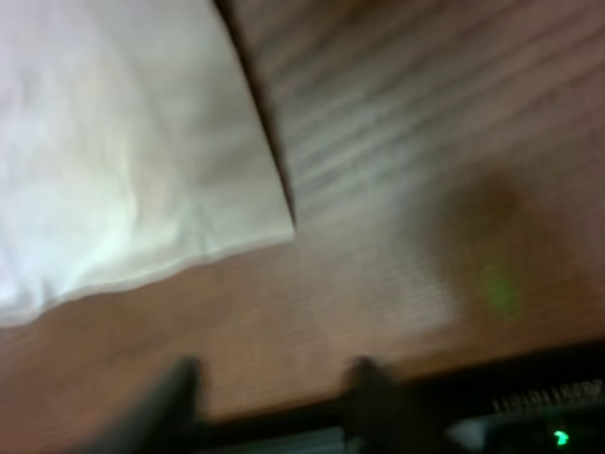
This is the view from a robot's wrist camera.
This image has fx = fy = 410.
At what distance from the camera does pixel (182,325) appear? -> About 19.9 centimeters.
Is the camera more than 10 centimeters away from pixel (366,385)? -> No.
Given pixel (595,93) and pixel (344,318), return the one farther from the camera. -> Pixel (344,318).
